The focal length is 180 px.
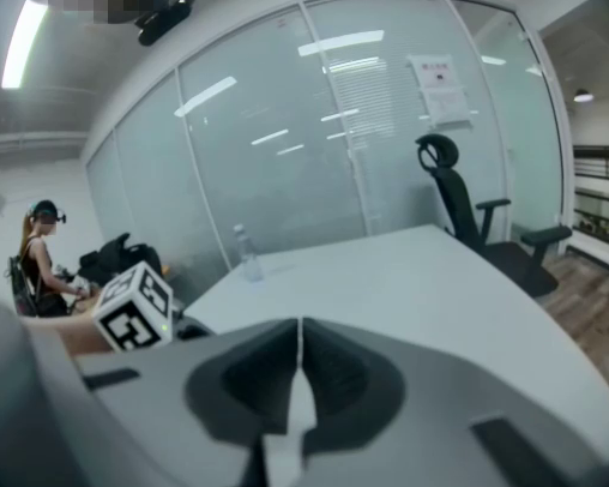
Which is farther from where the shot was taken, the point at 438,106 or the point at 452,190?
the point at 438,106

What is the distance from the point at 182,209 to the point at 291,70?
1326 mm

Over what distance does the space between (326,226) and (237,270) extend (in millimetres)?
602

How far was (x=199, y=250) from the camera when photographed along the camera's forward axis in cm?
141.3

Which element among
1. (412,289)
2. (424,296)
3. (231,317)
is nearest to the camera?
(424,296)

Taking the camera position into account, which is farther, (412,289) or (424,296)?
(412,289)

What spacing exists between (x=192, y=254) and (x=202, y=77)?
147.2 centimetres

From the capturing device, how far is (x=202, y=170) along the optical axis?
1.172 meters

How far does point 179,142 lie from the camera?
44.32 inches

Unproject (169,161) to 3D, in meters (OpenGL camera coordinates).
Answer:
(-1.125, 0.677, -1.196)

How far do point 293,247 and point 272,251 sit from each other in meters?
0.156

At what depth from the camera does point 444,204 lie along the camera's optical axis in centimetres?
87.7

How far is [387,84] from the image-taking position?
2.576 ft

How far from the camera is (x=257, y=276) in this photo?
2.284 feet

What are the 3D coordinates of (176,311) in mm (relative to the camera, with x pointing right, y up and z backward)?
(-161, -88, -192)

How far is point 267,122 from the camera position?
3.229ft

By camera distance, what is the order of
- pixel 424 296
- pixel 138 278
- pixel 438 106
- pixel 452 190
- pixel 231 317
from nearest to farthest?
pixel 138 278 → pixel 424 296 → pixel 231 317 → pixel 452 190 → pixel 438 106

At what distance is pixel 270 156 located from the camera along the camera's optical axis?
1.057 m

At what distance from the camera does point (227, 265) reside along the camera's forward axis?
1401 mm

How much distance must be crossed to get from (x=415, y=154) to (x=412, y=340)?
3.399ft

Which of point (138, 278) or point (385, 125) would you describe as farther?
point (385, 125)

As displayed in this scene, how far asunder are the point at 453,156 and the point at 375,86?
0.663 meters

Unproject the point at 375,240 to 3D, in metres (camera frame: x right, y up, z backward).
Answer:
(0.317, 0.012, -0.772)
